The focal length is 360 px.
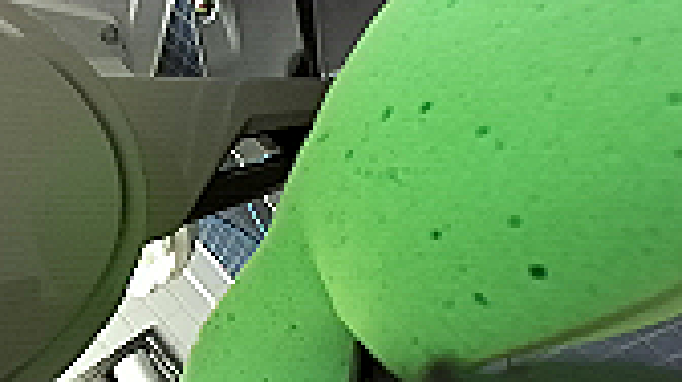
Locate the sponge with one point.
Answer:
[489, 172]

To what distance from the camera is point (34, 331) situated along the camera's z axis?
0.10 m

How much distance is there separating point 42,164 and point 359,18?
1.502 feet

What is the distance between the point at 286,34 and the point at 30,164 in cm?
47.0

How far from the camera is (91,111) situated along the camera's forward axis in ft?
0.38

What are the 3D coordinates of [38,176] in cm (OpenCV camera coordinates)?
(-8.7, -0.5, 10.4)

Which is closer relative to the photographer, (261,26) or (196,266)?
(261,26)

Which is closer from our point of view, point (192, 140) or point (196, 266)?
point (192, 140)

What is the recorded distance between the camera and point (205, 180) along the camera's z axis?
18.7 cm

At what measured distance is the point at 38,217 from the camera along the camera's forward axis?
104mm

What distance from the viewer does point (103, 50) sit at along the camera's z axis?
895 mm

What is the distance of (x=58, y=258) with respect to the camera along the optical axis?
0.351 ft

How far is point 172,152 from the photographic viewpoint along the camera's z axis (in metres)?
0.17

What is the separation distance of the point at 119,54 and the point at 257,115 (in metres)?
0.93

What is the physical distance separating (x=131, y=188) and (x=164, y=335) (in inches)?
41.77

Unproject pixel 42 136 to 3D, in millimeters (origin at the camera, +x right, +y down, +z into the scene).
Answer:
(-86, -17, 105)

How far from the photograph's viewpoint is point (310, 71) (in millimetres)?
515

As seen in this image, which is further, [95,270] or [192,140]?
[192,140]
